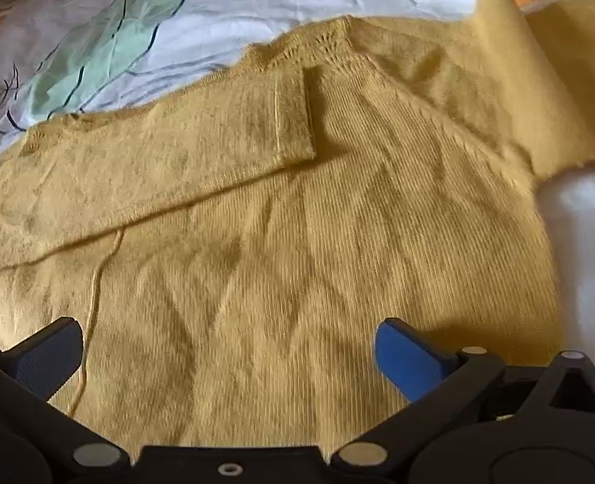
Q1. how far between point (333, 99) and point (204, 167)
Use centimeters. Roughly is fine. Number only.
A1. 8

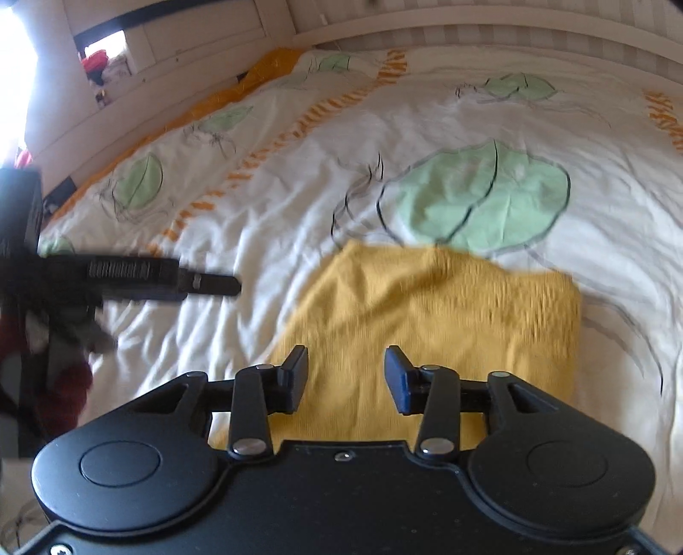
Q2. how far between point (95, 148) and point (219, 195)
Use centimeters. Roughly is fine. Number only.
A2. 54

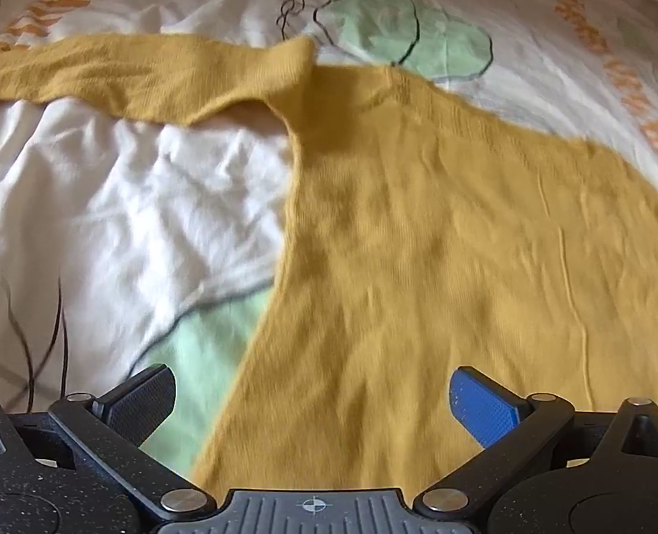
Q3. how far between point (283, 337) and point (455, 158)
Use centimeters. Roughly is fine. Number only.
A3. 22

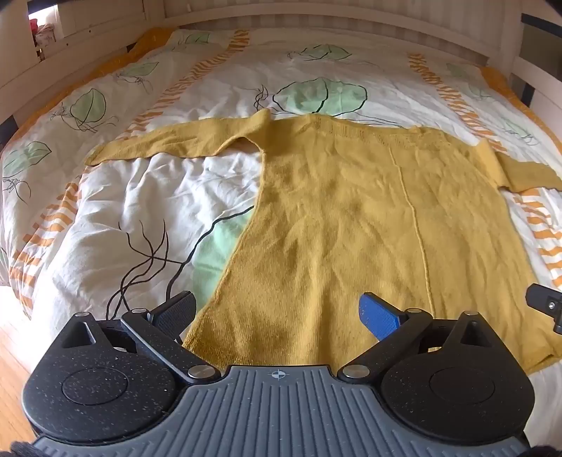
Q4. how far between point (462, 71) and point (405, 61)
Use centimeters. Roughly is fine. Number only.
A4. 30

